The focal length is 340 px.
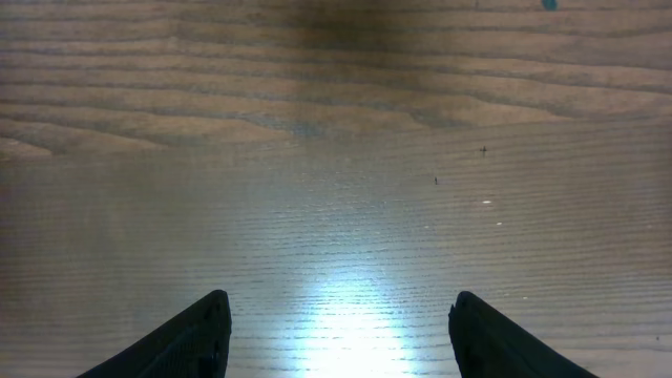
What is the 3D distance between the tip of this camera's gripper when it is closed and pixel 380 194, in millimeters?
142

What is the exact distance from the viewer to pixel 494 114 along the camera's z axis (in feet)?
0.740

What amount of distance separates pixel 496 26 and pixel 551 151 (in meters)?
0.091

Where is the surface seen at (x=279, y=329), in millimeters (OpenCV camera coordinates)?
(-42, 99, 241)

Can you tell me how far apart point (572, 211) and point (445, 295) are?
0.105 metres

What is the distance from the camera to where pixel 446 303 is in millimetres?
240

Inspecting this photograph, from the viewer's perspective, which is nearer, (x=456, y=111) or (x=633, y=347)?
(x=456, y=111)

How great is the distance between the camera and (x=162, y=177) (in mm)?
228

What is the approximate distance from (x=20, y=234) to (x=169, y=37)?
0.555 feet

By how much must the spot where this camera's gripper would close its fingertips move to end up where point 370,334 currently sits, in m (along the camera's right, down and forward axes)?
(0.023, 0.069, 0.147)

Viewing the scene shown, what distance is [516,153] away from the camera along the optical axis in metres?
0.229

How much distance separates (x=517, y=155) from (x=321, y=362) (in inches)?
7.82

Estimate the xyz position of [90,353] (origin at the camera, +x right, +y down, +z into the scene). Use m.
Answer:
(-0.177, 0.117, 0.242)

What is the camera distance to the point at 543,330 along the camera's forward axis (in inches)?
9.58

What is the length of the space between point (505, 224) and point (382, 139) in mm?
103

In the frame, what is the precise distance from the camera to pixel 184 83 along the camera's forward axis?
0.221m

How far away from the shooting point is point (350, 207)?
232 millimetres

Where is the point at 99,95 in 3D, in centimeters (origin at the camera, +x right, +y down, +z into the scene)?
(-15.7, -6.2, 22.1)

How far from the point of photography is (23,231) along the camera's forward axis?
0.231 meters

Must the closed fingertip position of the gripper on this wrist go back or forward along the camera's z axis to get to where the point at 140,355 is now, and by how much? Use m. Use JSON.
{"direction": "back", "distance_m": 0.035}

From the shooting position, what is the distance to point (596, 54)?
0.222m

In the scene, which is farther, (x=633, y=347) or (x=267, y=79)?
(x=633, y=347)

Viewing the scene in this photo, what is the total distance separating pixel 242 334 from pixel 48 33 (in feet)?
0.774

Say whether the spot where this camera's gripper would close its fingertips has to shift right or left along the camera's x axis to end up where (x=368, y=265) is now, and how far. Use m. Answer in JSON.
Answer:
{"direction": "right", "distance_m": 0.021}
